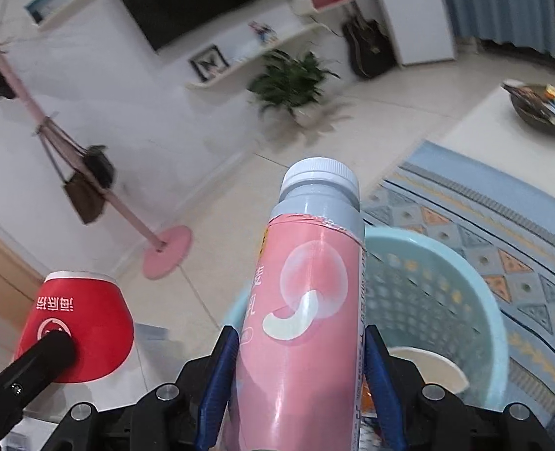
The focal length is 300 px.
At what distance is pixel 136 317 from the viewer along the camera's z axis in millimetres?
1424

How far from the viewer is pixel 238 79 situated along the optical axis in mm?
1693

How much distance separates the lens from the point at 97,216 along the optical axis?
4.188 feet

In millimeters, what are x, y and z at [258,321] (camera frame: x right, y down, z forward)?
(-7, 33, 101)

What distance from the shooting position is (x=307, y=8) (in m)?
1.584

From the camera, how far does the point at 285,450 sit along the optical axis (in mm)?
70

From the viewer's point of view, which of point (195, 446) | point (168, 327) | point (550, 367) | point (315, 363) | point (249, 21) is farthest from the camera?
point (249, 21)

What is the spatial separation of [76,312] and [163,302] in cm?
139.8

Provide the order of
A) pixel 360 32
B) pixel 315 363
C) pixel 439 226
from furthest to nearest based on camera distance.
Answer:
1. pixel 360 32
2. pixel 439 226
3. pixel 315 363

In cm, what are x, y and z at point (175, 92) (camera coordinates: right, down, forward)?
(-57.9, -75.6, 153.6)

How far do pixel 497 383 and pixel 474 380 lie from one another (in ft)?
0.182

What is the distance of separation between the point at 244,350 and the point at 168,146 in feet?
5.718

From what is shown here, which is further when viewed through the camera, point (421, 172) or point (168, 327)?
point (168, 327)

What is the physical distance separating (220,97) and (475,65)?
1.859 m

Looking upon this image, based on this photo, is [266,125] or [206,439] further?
[266,125]

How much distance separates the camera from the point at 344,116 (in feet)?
5.965

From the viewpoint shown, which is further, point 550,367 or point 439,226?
point 439,226

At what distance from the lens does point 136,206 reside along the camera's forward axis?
1678mm

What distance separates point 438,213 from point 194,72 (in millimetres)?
1524

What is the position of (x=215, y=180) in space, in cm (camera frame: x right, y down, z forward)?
(-39.4, -28.7, 188.6)

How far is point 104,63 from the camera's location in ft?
4.074

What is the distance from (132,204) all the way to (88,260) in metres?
0.454

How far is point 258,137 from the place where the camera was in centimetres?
192.3
